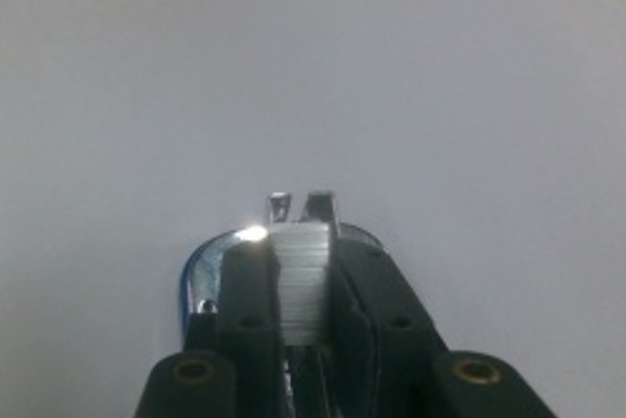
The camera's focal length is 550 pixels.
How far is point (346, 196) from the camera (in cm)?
16.5
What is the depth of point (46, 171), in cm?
16.5
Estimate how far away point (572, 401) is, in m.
0.142
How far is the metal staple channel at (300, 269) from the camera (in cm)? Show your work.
True size ≈ 2.1 cm
Edges: (300, 224), (300, 344)
Size in the image = 344 − 224 = 120 px
Depth = focal length × true size / size in the image = 550 × 2.1 / 120 = 9.6 cm
